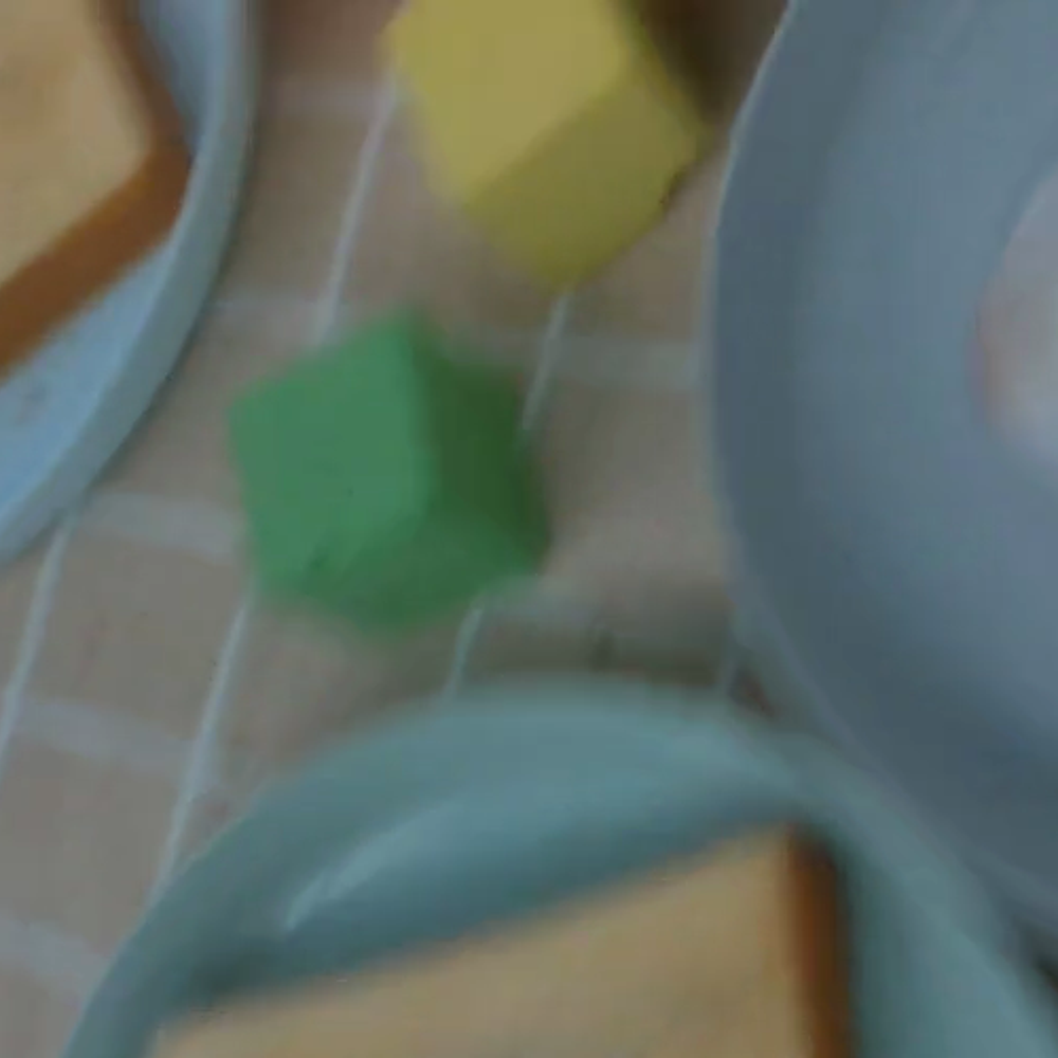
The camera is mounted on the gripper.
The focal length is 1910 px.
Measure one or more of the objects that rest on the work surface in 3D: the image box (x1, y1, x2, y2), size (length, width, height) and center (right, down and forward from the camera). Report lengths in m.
1. green block: [231, 313, 548, 633]; [0.037, 0.037, 0.035]; [-0.019, -0.004, 0.314] m

